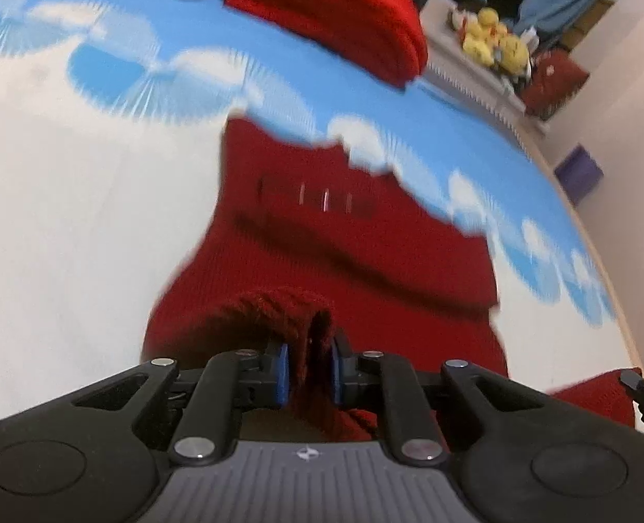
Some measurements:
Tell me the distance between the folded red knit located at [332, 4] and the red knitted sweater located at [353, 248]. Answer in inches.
Around 28.4 in.
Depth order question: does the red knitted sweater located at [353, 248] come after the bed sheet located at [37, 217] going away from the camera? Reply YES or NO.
YES
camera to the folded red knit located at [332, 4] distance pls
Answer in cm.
Estimated at 82.1 cm.
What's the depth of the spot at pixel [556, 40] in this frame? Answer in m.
About 1.830 m from the camera.
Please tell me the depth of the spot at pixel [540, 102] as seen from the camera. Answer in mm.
Looks like 1650 mm.
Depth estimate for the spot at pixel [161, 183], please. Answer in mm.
The depth is 411 mm.
